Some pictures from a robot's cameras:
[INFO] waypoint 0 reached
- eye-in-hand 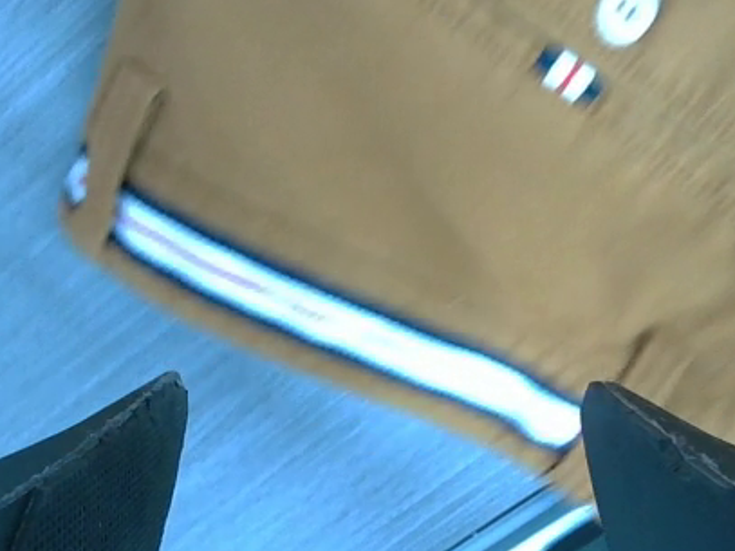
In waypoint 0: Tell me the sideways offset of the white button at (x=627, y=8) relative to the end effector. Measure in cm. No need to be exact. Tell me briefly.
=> Should be 7 cm right.
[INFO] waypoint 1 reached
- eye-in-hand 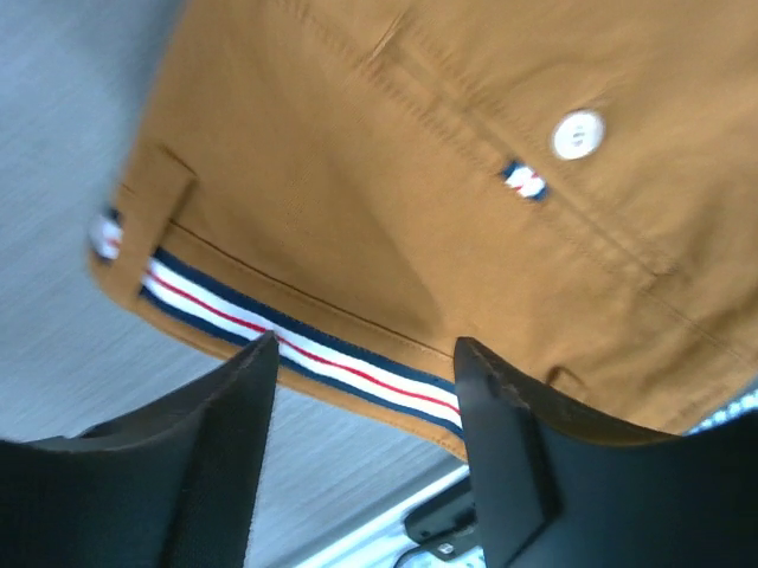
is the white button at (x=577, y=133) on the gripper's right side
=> yes
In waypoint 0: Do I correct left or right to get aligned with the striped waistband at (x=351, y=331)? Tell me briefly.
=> Looks like left.
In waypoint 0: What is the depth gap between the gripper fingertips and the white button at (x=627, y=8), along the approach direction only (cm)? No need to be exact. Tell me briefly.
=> Close to 12 cm.
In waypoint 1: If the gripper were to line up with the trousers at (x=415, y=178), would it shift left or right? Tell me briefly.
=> Right for the trousers at (x=415, y=178).
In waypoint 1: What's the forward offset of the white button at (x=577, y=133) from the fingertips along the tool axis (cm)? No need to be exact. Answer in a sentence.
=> It's 5 cm.
